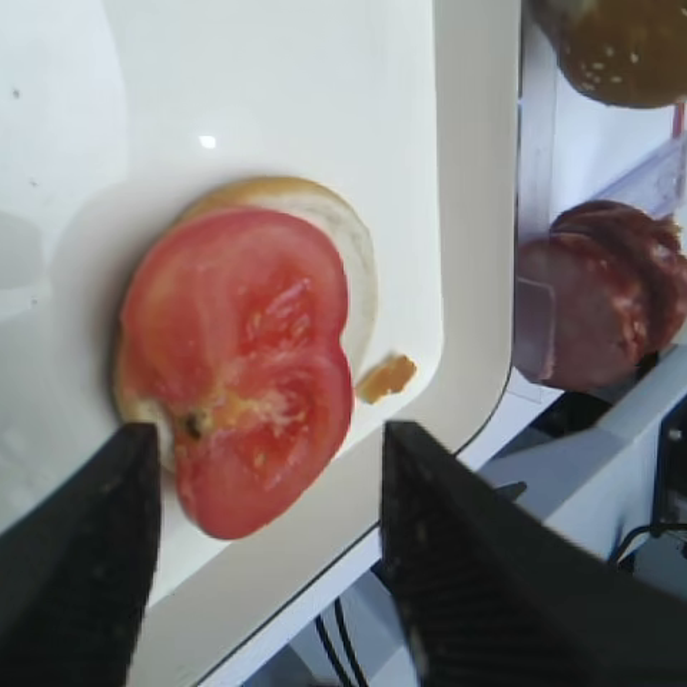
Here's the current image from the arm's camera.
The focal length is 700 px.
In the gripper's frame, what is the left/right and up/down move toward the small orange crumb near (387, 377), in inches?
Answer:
It's 1.7 in right and 1.7 in down.
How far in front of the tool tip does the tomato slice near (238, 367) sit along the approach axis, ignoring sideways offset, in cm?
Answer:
About 4.3 cm along the axis.
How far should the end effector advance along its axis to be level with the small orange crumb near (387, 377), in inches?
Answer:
It's 4.7 in.
